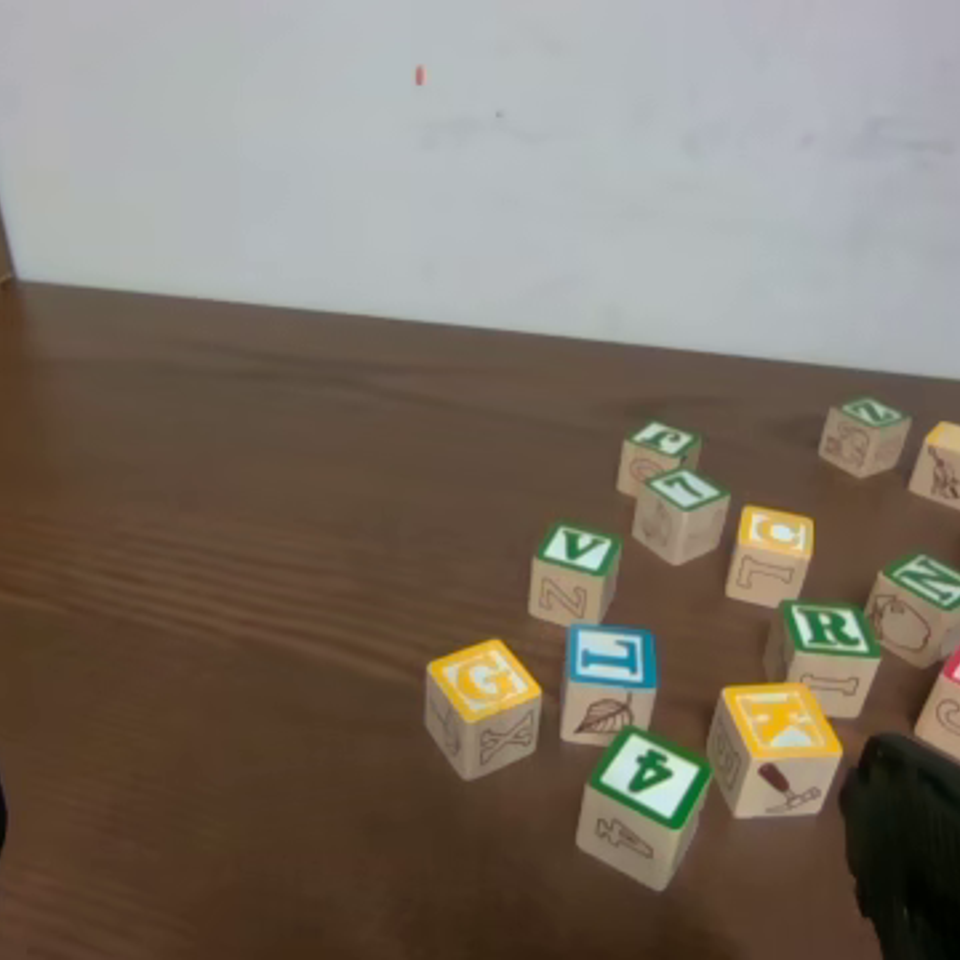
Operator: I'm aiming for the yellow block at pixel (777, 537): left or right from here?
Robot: right
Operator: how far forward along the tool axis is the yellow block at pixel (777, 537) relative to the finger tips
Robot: around 244 millimetres
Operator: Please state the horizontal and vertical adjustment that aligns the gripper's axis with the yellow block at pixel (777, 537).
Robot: right by 151 millimetres, down by 108 millimetres
